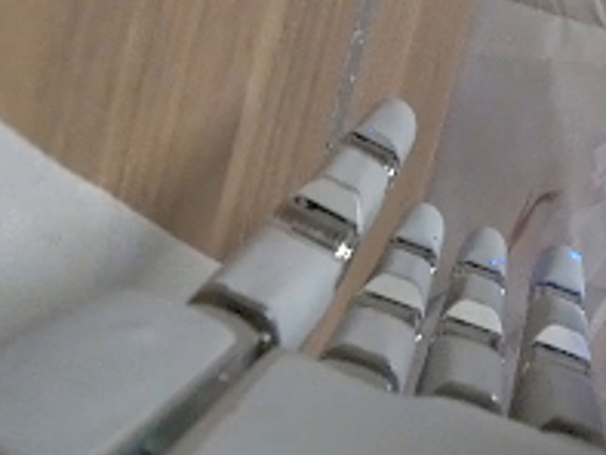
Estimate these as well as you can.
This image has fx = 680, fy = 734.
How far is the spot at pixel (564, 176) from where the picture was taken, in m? About 0.499m.
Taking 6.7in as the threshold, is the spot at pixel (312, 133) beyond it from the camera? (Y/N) Y.
